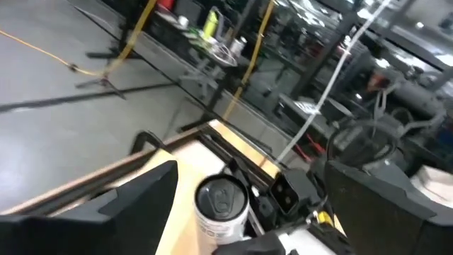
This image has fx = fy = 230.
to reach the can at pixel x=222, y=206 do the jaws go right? no
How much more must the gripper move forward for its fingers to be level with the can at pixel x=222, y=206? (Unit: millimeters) 92 mm
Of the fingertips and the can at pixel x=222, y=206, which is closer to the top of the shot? the fingertips
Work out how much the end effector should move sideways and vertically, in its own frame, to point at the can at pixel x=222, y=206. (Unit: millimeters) 16 mm left; 94 mm down
